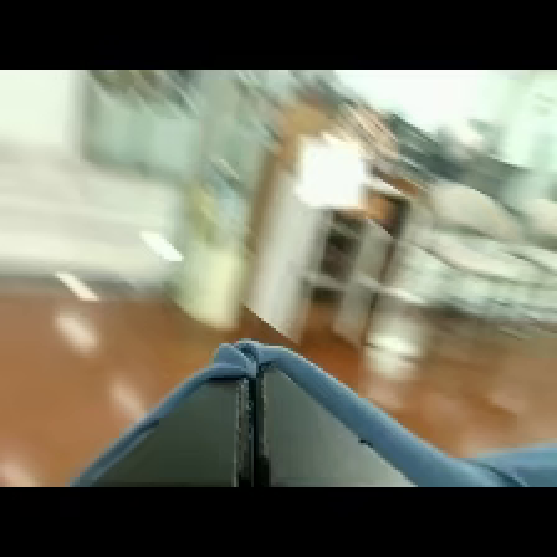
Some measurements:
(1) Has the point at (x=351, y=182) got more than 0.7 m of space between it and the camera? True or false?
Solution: True
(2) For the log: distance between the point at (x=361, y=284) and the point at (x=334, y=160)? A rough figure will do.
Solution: Approximately 0.5 m
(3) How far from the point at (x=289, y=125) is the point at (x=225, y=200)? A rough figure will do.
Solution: Approximately 0.3 m
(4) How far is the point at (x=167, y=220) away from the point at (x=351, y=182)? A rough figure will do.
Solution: Approximately 0.6 m
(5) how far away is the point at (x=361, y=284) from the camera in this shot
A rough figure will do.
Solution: Approximately 1.9 m
